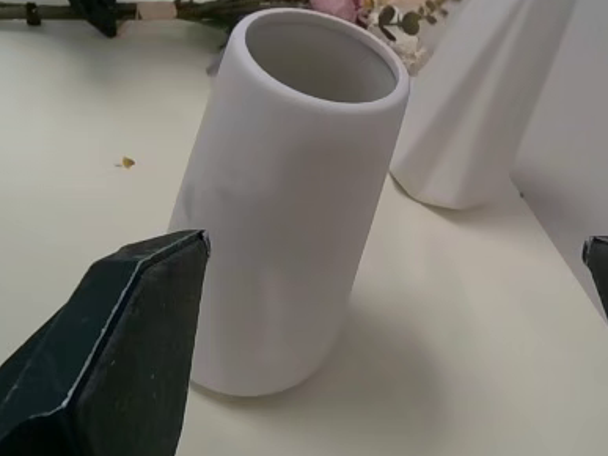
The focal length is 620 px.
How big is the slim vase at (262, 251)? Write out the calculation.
Real size ≈ 14.3 cm
Opposite edges: (222, 391), (330, 18)
Size in pixels = √((330 - 222)² + (391 - 18)²) = 388 px
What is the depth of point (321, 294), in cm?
22.0
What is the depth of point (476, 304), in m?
0.337
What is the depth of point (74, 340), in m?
0.064
